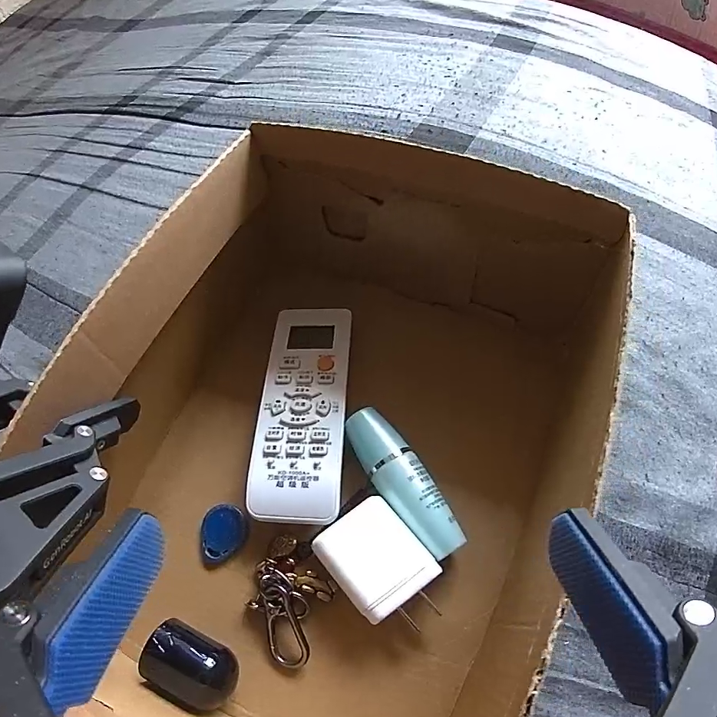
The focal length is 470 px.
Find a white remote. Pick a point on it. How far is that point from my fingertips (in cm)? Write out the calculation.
Where the fingertips would meet: at (363, 506), depth ≈ 12.9 cm
White remote: at (297, 444), depth ≈ 23.8 cm
Ahead = object depth − fingertip depth = 23.8 − 12.9 = 10.9 cm
Right of the fingertips ≈ -3.3 cm
Down from the fingertips ≈ -0.2 cm
Total distance = √(ahead² + right² + down²) = √(10.9² + (-3.3)² + (-0.2)²) = 11.4 cm
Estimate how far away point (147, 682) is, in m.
0.184
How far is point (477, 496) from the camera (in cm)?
24.4
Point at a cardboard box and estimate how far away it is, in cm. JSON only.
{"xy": [484, 282], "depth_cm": 27.5}
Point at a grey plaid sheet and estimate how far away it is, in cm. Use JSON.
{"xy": [92, 139], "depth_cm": 45.4}
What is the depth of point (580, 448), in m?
0.170
